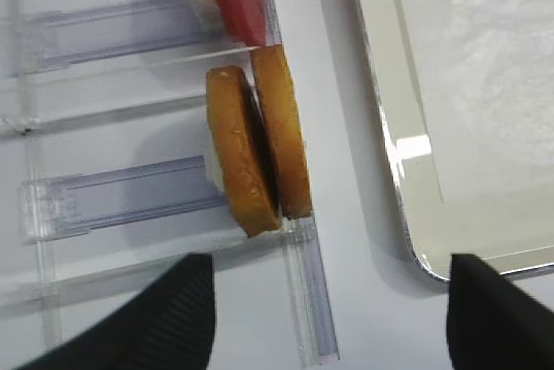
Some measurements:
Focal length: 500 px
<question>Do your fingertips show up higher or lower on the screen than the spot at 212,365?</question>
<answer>higher</answer>
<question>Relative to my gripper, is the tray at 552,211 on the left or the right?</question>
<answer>right</answer>
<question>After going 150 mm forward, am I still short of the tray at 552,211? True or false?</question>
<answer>true</answer>
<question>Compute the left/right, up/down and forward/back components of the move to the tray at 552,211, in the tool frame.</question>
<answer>right: 148 mm; down: 76 mm; forward: 199 mm</answer>
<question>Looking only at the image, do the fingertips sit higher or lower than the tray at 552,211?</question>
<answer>lower</answer>
